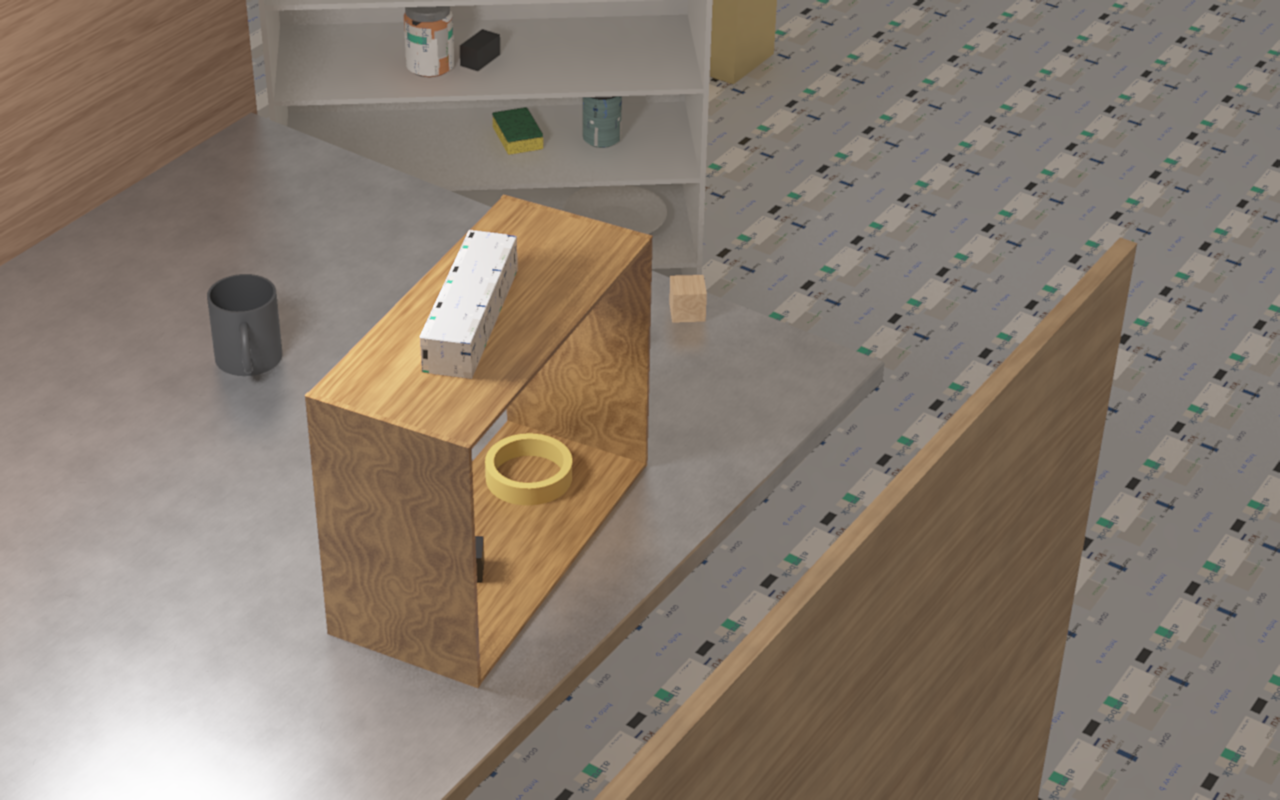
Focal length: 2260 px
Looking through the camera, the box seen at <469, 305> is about 7.0 ft away.
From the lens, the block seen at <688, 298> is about 8.8 ft away.
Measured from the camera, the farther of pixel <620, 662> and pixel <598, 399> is pixel <620, 662>.
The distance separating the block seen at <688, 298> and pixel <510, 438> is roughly 1.1 ft.
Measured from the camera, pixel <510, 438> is 8.1 ft away.
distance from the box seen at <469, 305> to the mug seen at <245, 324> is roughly 1.7 ft
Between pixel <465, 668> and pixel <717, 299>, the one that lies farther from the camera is pixel <717, 299>.
